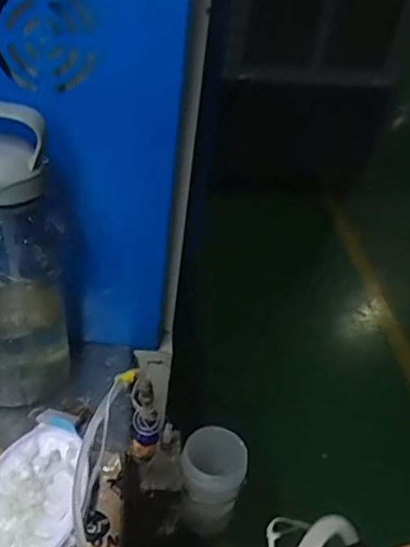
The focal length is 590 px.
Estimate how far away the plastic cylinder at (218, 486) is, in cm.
69.4
